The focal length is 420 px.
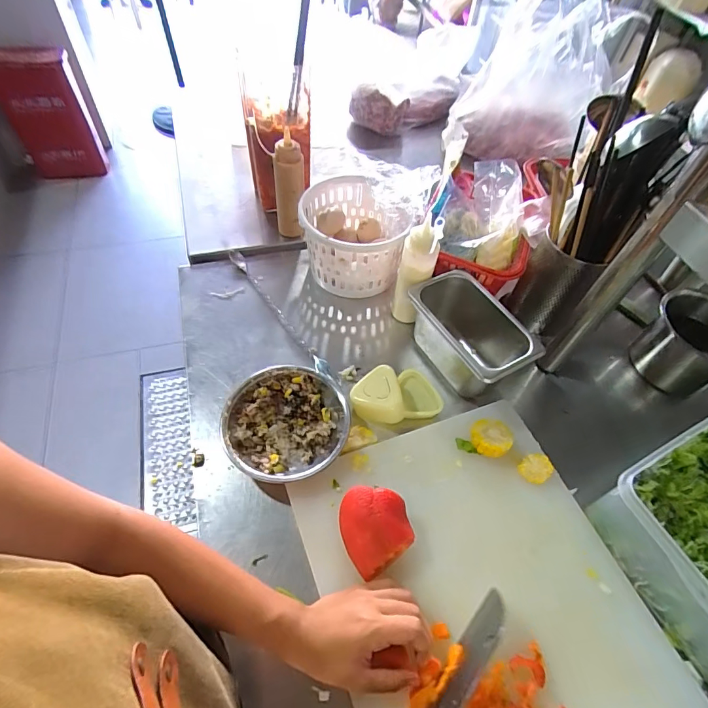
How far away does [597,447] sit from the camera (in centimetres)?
69.5

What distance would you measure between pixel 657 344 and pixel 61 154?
1.95 metres

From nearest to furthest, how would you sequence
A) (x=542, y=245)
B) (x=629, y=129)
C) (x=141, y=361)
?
(x=629, y=129), (x=542, y=245), (x=141, y=361)

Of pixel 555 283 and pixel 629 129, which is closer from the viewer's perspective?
pixel 629 129

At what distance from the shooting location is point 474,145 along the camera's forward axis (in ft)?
3.03

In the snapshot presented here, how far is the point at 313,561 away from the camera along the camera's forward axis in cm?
45.2

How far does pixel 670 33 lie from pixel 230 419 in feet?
8.43

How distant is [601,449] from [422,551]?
406 millimetres

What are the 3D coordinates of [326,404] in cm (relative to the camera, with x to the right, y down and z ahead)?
(-3.5, 6.4, 54.1)

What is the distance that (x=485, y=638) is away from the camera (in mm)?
356

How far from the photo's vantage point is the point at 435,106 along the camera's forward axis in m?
1.02

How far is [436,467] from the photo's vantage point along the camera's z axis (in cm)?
50.5

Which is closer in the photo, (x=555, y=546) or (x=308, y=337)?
(x=555, y=546)

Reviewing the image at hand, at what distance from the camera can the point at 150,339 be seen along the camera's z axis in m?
1.38

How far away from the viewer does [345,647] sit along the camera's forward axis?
1.182 feet

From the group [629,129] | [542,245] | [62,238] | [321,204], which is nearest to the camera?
[629,129]

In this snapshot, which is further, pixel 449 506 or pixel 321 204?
pixel 321 204

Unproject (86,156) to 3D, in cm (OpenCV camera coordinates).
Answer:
(-100.7, -74.6, 159.7)

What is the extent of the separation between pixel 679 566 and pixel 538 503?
0.13 metres

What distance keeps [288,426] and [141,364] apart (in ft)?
3.31

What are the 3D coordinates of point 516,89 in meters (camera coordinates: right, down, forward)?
(0.319, -0.518, 0.832)

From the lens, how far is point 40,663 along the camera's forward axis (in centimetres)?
15.8

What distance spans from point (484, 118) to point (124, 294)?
1.30 m
